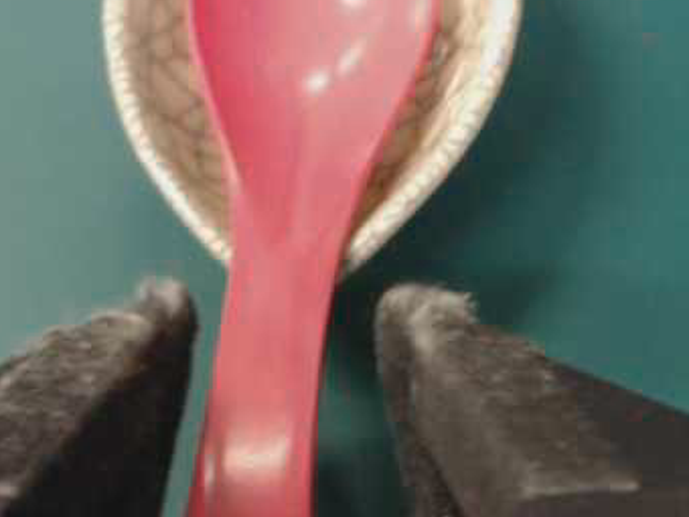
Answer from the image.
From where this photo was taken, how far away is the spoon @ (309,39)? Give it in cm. About 20.0 centimeters
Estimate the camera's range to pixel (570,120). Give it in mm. About 218 millimeters
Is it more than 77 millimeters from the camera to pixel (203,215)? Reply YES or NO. YES
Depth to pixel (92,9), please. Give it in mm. About 235 millimeters
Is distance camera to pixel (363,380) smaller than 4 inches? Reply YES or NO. NO
